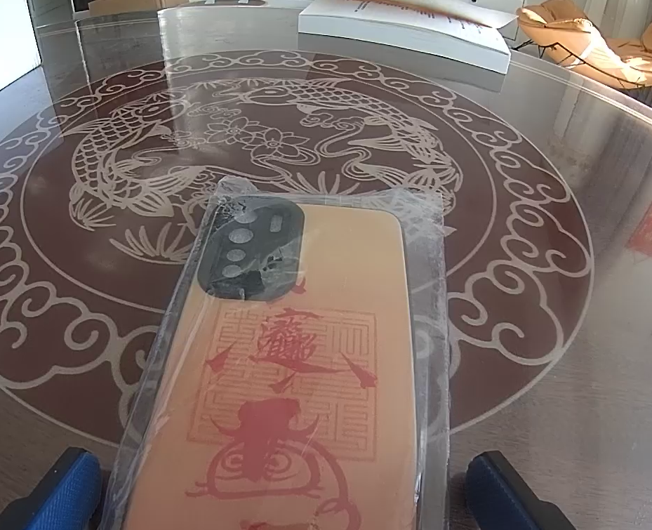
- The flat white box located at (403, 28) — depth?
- The depth is 37 cm.
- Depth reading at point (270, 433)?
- It's roughly 9 cm from the lens.
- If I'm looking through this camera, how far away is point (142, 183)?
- About 20 cm from the camera.
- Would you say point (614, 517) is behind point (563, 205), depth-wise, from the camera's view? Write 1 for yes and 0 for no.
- 0
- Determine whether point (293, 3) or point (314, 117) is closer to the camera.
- Going with point (314, 117).
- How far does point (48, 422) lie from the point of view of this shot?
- 11 cm, roughly.
